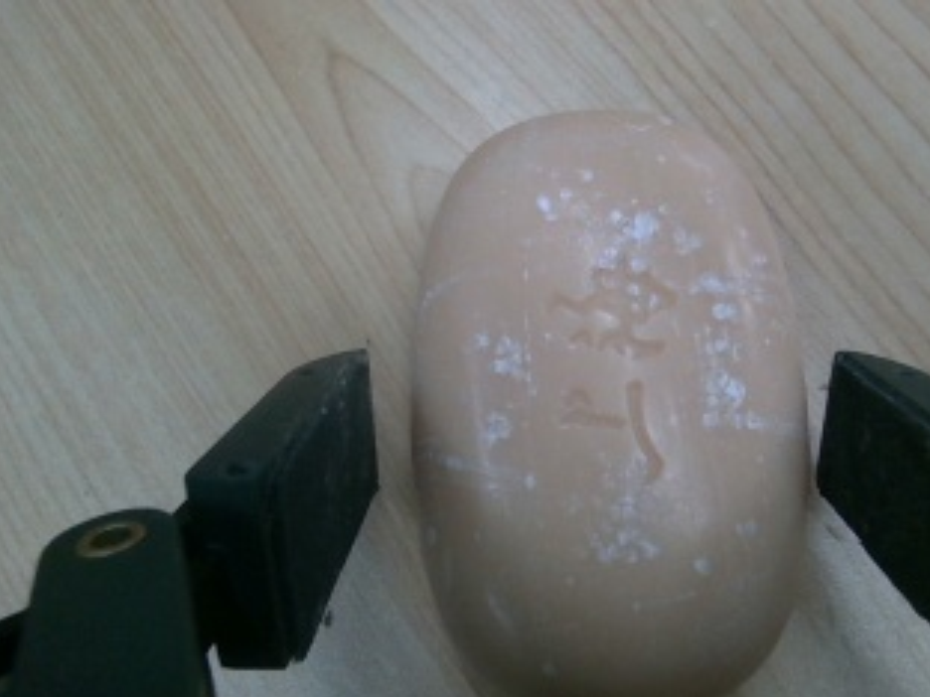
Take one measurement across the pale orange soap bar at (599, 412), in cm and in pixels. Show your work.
Real size ≈ 5.5 cm
Edge pixels: (415, 412), (803, 412)
Size in pixels = 803 - 415 = 388 px
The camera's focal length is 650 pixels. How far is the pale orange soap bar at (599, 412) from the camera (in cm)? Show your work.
Depth = focal length * real size / size in pixels = 650 * 5.5 / 388 = 9.2 cm
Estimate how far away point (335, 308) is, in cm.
11.7
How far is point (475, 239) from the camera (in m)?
0.094
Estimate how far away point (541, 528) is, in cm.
8.3
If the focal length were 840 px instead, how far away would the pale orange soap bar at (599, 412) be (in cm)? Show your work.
Depth = focal length * real size / size in pixels = 840 * 5.5 / 388 = 11.9 cm
